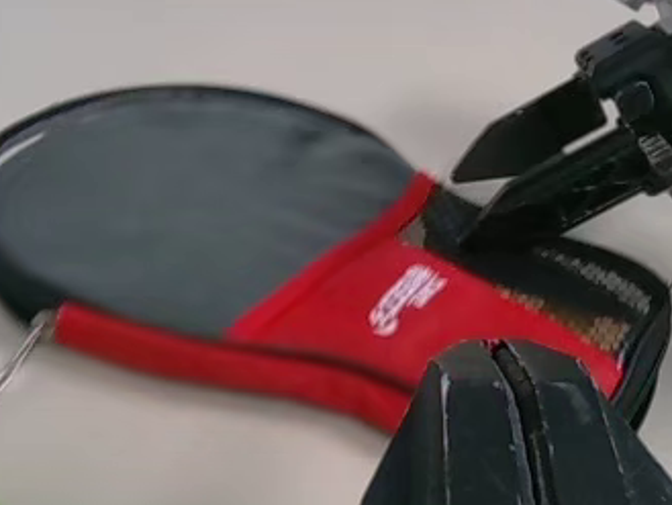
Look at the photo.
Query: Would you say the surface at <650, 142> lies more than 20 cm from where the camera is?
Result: yes
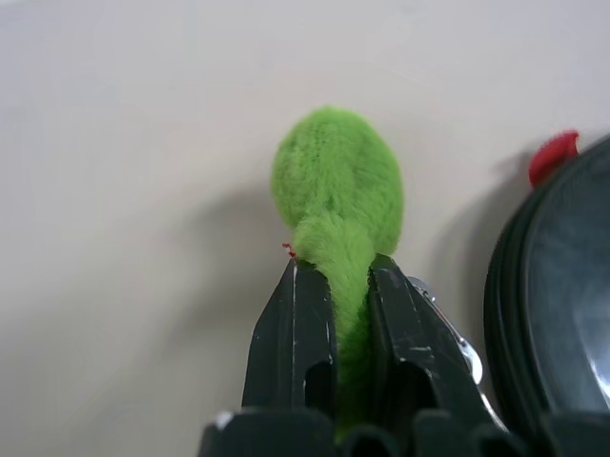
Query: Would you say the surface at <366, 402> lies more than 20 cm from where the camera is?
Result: no
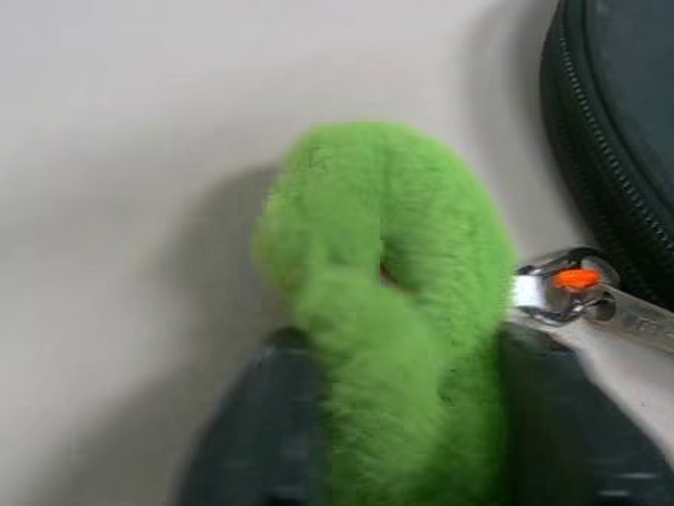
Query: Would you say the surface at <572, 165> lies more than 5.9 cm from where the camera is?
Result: yes
